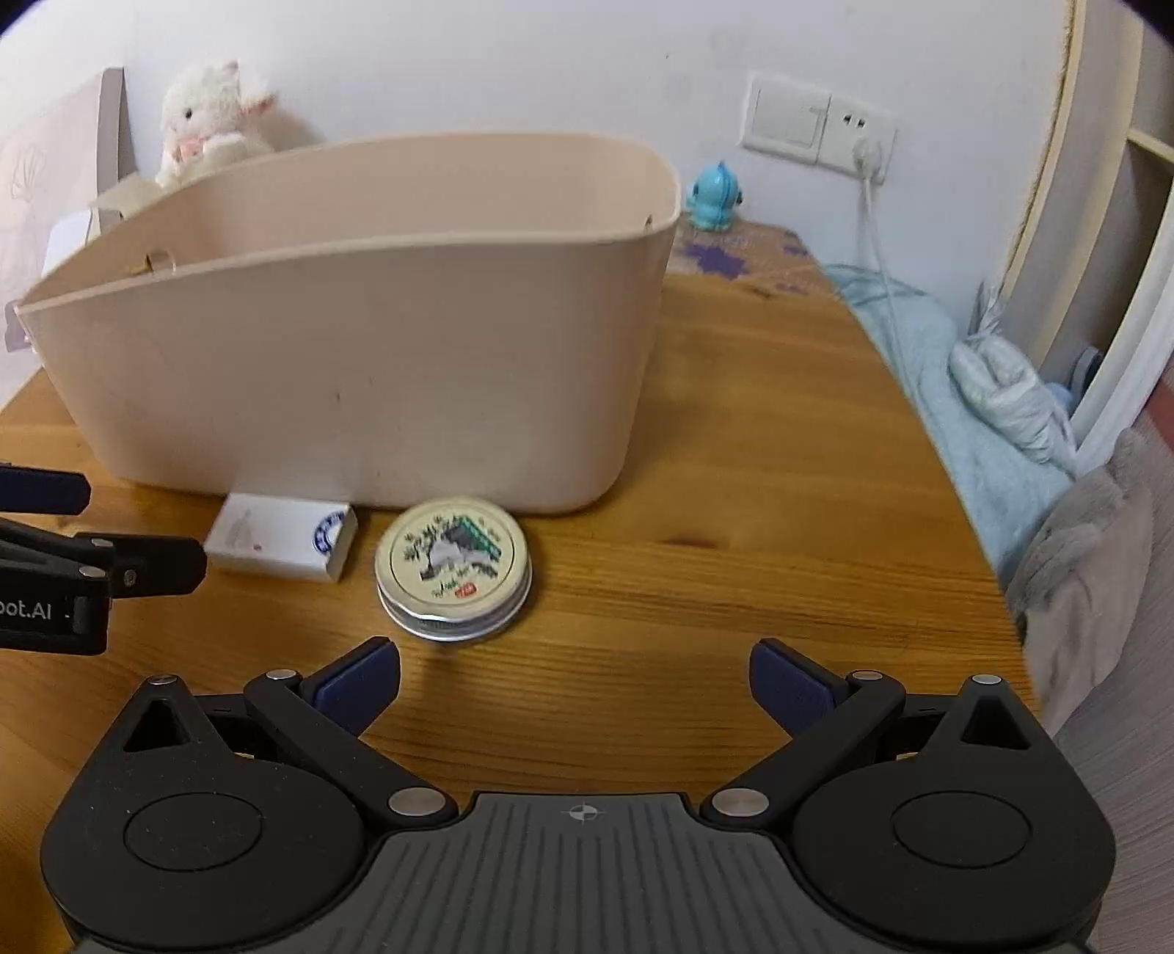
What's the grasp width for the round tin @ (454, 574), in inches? 2.0 inches
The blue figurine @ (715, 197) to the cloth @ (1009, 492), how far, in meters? 0.392 meters
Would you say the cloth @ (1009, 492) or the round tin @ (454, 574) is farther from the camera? The cloth
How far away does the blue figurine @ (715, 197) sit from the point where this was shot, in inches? 18.1 inches
